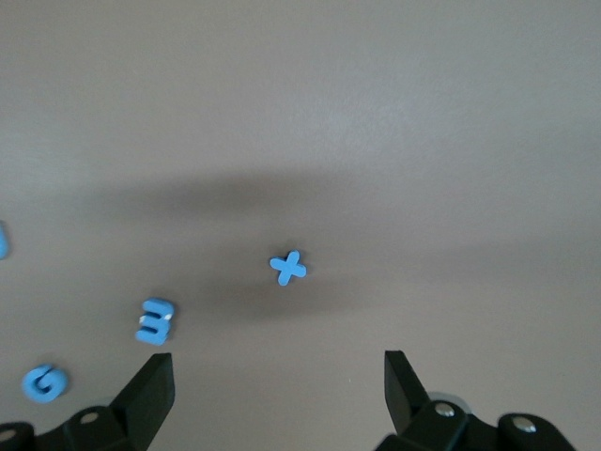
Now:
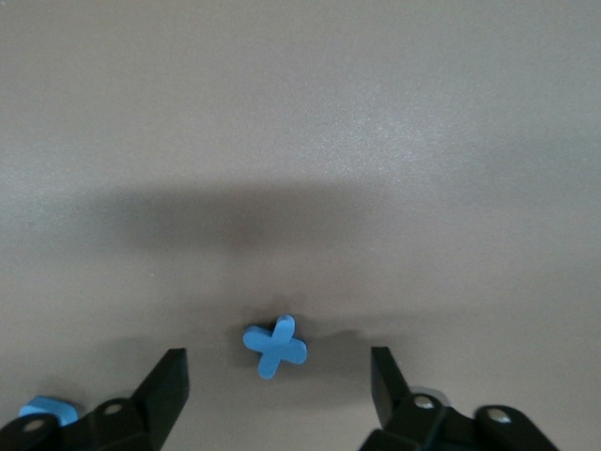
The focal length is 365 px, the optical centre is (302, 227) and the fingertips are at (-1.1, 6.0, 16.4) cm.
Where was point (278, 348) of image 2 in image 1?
[290, 267]
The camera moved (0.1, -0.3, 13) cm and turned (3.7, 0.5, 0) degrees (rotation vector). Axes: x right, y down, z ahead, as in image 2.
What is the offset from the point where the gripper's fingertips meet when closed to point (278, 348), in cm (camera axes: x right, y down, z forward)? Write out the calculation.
In image 1: (290, 267)
Lens distortion: small
Without the rotation = (290, 267) rotated by (-3.7, -0.5, 0) degrees = (287, 291)
Parallax in y = 291 - 348 = -57 px
Pixels from centre = 291 - 227 = 64 px
Depth = (focal length * move down - pixels from centre * move ahead) / parallax = (365 * (-0.3) - 64 * 13) / (-57) = (-109.5 - 832) / (-57) = -941.5 / (-57) = 16.5 cm
Right of the camera = (x - centre x) * depth / focal length = (278 - 302) * 16.5 / 365 = -1.1 cm
Down from the camera = (y - centre y) * depth / focal length = (348 - 227) * 16.5 / 365 = 5.5 cm
Offset = (right, down, depth) - fingertips = (-1.1, 5.5, 16.5) - (-1.1, 6.0, 16.4) = (0.0, -0.5, 0.1) cm
Between the fingers? yes
